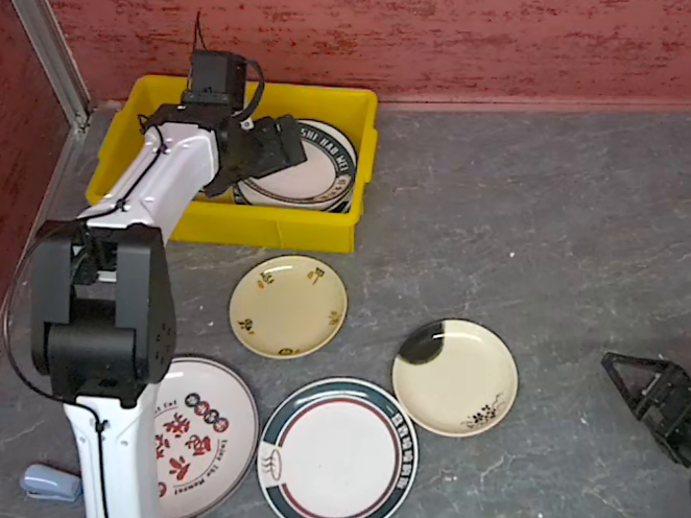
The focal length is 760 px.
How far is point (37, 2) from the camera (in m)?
1.102
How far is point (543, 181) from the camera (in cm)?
116.3
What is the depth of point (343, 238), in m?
1.031
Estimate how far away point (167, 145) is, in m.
0.700
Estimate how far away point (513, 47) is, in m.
1.192
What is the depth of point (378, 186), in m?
1.146
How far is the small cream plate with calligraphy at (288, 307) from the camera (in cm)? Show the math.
Edge pixels: (228, 307), (349, 307)
Actual size ≈ 15.9 cm
Apparent size = 349 − 228 = 121 px
Distance = focal length × actual size / apparent size = 760 × 15.9 / 121 = 99.9 cm
